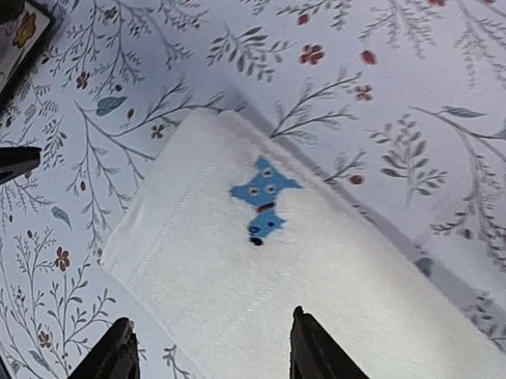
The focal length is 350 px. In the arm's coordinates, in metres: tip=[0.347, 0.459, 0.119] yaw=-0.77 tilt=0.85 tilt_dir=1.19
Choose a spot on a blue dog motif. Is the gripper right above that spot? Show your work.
Blue dog motif: pixel (261, 191)
Spot straight below the gripper: (288, 298)
Offset right in the picture ≈ -0.008 m
Offset up in the picture ≈ 0.062 m
Picture right, in the arm's axes = (cos(yaw), sin(yaw)) = (cos(-0.77), sin(-0.77)) = (0.718, -0.696)
Picture up, in the arm's axes = (-sin(yaw), cos(yaw)) = (0.696, 0.718)
Move = offset right * picture right + offset up * picture up = -0.008 * (0.718, -0.696) + 0.062 * (0.696, 0.718) = (0.037, 0.050) m
Target = tip + move = (0.347, 0.459) + (0.037, 0.050) = (0.384, 0.509) m
Distance to move = sqrt(0.037^2 + 0.050^2) = 0.062 m
Lined up (within 0.02 m)? 0.062 >= 0.02, so no
